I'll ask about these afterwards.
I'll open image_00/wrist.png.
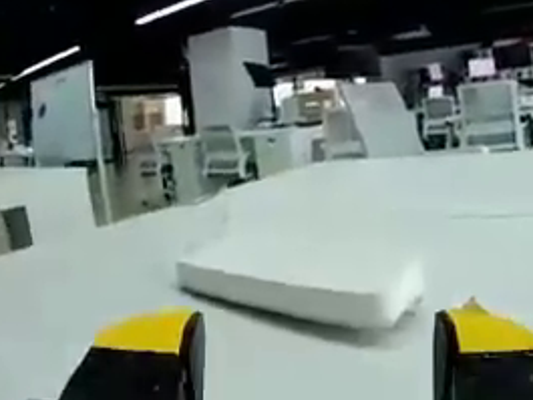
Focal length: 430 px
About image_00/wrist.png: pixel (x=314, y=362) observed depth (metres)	0.262
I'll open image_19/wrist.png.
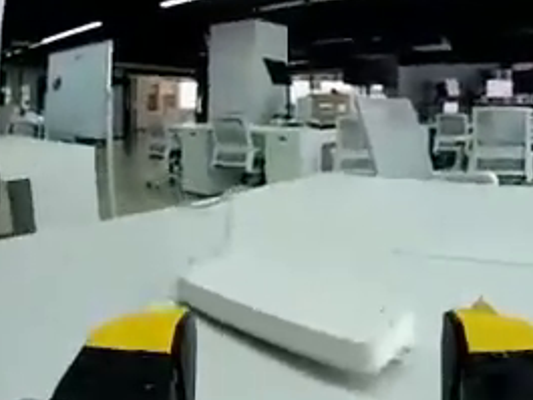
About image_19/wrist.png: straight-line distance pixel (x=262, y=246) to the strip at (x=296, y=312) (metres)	0.290
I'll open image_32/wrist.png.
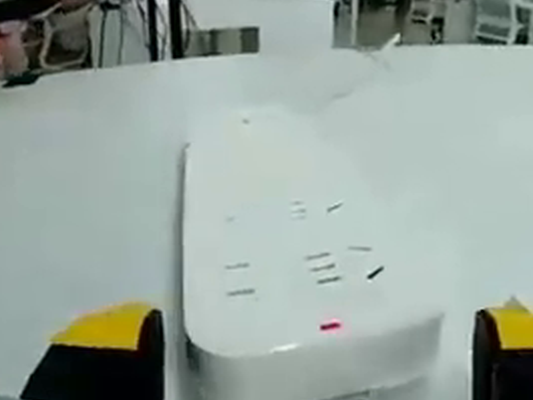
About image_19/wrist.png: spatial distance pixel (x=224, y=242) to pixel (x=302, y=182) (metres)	0.529
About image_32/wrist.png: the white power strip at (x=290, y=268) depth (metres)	0.125
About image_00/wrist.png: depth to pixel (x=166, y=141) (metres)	4.866
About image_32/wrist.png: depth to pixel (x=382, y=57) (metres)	0.595
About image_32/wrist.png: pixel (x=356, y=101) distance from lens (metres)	0.405
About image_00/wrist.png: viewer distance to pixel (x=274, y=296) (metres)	0.316
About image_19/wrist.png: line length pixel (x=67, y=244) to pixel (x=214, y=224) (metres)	0.252
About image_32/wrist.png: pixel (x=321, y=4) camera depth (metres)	1.953
